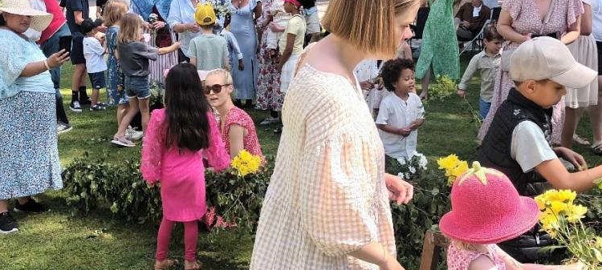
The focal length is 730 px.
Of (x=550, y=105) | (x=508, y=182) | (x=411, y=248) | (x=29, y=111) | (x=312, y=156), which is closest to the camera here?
(x=312, y=156)

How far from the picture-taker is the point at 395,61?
19.3 feet

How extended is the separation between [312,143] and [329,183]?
0.12m

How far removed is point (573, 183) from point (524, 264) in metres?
0.40

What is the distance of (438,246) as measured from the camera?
121 inches

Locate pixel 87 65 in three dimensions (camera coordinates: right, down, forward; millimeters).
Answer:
(-2852, -930, 9690)

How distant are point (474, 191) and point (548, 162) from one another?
0.61 m

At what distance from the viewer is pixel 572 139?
6.84 metres

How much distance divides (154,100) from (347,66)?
6278 millimetres

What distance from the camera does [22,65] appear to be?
5.35 m

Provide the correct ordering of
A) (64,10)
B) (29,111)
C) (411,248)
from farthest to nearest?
(64,10) → (29,111) → (411,248)

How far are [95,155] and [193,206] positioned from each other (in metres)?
3.32

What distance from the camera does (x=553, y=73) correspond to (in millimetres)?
3096

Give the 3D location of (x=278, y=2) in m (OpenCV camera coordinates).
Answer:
(-0.28, -1.60, 8.76)

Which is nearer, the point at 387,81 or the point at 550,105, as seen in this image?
the point at 550,105

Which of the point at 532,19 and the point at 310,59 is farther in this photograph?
the point at 532,19

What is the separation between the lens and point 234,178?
191 inches

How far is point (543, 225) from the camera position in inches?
108

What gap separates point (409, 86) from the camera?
5856 mm

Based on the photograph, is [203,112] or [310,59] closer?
[310,59]

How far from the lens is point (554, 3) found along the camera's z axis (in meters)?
5.80

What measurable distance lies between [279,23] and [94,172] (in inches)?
141

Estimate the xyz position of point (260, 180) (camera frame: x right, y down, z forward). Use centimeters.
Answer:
(-27, 30, 479)
